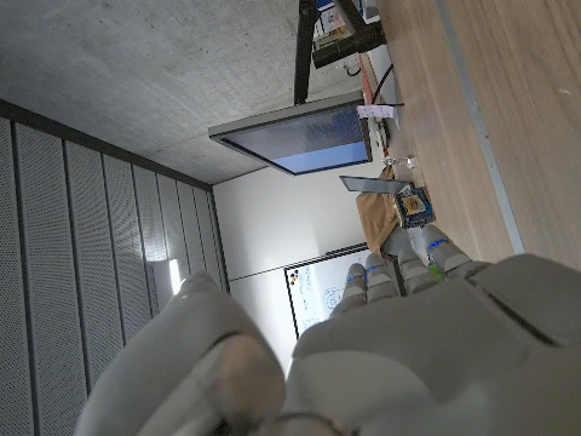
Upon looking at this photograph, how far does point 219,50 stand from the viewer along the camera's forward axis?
1.298 m

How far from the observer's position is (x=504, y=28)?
0.177 m

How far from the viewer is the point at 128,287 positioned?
164.2cm

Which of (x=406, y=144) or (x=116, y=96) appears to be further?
(x=116, y=96)

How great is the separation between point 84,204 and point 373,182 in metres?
1.511

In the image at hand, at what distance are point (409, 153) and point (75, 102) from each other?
1.567 meters

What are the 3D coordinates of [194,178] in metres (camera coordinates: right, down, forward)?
(-0.815, -0.307, 2.455)

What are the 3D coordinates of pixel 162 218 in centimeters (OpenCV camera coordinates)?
(-88.4, 1.0, 201.0)

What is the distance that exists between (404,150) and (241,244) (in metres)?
1.900

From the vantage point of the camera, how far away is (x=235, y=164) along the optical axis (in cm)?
236.0

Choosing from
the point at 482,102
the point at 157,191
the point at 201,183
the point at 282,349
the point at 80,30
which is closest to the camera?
the point at 482,102

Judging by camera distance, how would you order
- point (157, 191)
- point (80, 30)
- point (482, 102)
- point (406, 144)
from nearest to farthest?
point (482, 102)
point (406, 144)
point (80, 30)
point (157, 191)

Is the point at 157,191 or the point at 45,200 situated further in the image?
the point at 157,191

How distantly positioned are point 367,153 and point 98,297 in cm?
148.5

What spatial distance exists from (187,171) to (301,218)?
1.003 meters

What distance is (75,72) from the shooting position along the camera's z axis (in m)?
1.279

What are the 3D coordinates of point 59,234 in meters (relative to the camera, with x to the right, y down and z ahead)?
(-1.084, 0.077, 1.409)

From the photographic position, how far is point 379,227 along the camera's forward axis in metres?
1.788

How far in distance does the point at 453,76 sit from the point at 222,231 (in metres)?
2.454

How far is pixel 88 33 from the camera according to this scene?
113.0cm

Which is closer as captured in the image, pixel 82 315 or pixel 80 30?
pixel 80 30

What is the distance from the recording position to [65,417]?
1216 millimetres

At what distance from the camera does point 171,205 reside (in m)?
2.125
